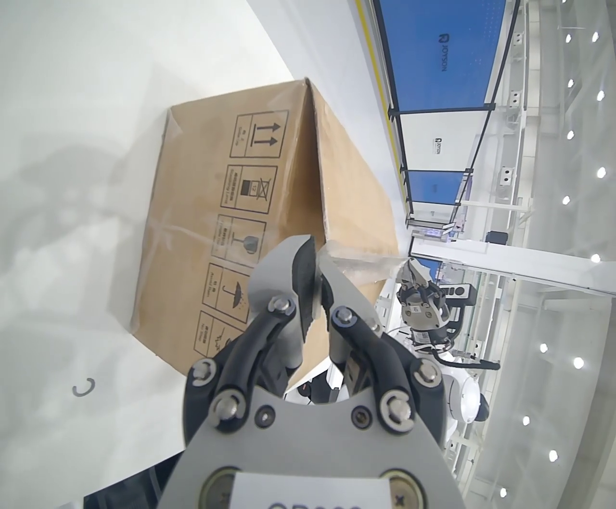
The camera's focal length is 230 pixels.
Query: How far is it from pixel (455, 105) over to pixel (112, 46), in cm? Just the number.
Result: 328.2
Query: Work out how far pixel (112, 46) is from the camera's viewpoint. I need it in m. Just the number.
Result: 0.170
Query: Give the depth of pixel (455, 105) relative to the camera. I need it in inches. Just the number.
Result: 98.1
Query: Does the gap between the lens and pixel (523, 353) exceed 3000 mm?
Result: Yes.
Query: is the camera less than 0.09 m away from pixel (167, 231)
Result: No.
